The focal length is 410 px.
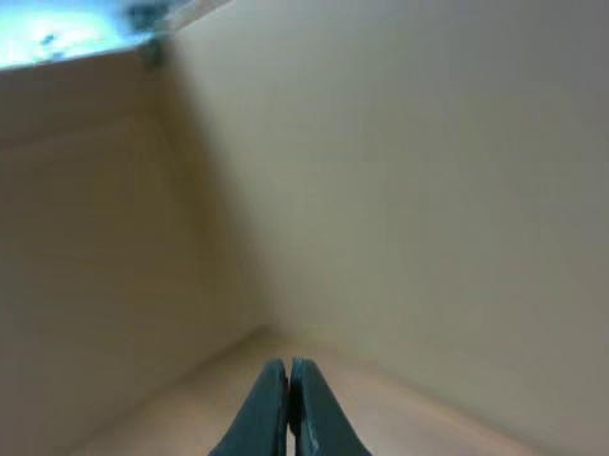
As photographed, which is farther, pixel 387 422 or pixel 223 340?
pixel 223 340

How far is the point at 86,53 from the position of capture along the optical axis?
819mm

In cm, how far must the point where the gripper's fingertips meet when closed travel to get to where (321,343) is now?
86.2

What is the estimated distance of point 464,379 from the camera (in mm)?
660

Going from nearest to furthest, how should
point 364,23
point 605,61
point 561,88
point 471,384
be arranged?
point 605,61
point 561,88
point 364,23
point 471,384

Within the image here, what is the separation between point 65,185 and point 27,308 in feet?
0.819

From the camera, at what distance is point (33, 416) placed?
2.565 ft

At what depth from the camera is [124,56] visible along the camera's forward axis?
0.865 meters

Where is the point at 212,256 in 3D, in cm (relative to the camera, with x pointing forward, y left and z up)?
(101.7, 22.9, -7.1)

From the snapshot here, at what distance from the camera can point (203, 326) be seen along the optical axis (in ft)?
3.310

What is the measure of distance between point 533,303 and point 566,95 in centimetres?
25.6

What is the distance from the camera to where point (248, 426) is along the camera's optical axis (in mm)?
62

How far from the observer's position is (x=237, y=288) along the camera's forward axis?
1.065m

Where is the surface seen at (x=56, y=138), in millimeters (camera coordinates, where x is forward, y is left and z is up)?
(794, 491, 177)

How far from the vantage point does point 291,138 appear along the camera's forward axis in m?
0.726

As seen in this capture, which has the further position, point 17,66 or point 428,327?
point 17,66

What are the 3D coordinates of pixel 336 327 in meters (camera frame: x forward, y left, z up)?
(0.859, -0.067, -0.207)

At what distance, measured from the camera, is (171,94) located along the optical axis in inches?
37.07

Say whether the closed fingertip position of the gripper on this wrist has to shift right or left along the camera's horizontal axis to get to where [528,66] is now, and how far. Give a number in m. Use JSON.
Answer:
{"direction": "right", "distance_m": 0.235}

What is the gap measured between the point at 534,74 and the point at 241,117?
0.520 metres

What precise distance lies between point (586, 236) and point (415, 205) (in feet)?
0.689

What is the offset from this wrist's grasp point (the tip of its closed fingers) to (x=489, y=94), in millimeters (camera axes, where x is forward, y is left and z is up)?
(372, -211, 185)

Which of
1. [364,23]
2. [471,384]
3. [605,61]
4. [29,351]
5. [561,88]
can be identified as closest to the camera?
[605,61]

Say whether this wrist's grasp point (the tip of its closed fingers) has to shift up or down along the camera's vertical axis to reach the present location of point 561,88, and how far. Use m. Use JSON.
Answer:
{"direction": "up", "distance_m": 0.175}

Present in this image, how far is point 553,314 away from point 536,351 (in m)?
0.068

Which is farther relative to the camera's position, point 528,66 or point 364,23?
point 364,23

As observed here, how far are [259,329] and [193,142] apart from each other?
0.513 metres
